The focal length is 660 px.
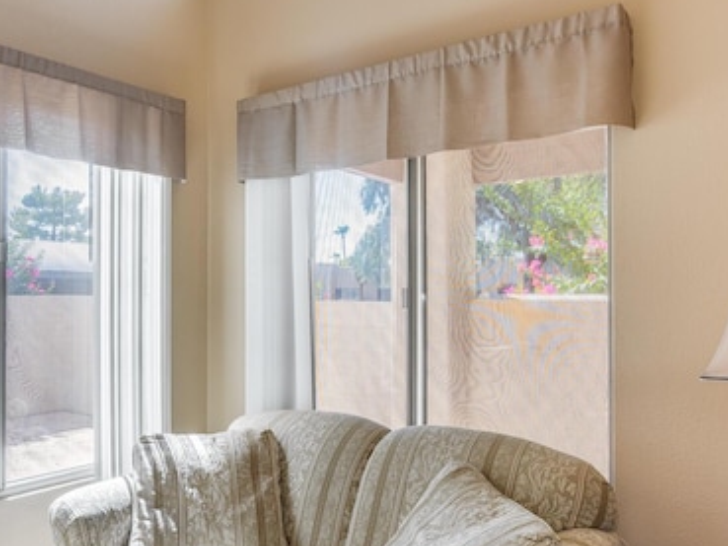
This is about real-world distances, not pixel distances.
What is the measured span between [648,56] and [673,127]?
23cm

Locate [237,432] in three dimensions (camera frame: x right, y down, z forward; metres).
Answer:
(-0.47, 0.60, 2.38)

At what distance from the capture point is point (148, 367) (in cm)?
285

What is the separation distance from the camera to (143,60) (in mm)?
2840

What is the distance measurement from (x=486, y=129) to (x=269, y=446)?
4.41ft

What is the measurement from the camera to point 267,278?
2.88 metres

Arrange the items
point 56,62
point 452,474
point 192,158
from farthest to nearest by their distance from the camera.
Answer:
point 192,158 > point 56,62 > point 452,474

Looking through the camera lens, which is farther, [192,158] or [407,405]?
[192,158]

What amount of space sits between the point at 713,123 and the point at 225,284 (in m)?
2.02

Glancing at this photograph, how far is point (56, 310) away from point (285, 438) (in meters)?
1.08

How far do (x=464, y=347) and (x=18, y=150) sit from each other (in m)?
1.81

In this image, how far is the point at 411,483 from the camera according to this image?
6.78 ft

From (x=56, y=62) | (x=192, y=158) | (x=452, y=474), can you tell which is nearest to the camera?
(x=452, y=474)

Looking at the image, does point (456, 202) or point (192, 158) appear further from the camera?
point (192, 158)

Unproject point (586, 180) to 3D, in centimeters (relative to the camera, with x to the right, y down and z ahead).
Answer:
(72, -30, 227)

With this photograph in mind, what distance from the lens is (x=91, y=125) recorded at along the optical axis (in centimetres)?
253

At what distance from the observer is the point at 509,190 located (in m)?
2.40

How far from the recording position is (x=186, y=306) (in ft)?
9.86

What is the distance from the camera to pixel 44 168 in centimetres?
252

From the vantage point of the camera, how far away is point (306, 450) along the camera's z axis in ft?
7.56

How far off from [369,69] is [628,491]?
171 cm

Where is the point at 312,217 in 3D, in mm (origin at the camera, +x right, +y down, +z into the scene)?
(-231, -238, 2857)

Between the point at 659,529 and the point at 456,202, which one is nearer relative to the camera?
the point at 659,529
